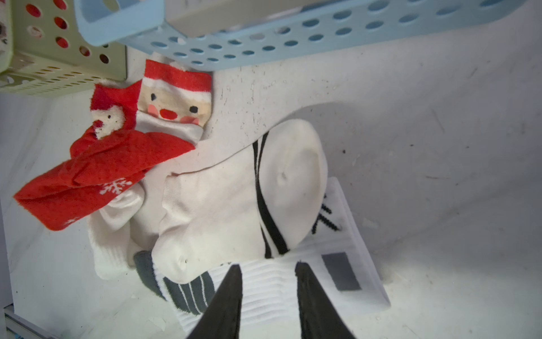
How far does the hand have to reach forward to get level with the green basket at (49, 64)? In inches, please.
roughly 4.6 inches
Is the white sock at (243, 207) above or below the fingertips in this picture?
above
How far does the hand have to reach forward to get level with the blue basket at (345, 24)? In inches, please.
roughly 2.1 inches
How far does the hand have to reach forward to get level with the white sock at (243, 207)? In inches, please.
roughly 2.0 inches
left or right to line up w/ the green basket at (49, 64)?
left
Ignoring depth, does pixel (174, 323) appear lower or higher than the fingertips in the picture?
lower
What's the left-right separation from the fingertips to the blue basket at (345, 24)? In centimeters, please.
right by 3.8 centimeters
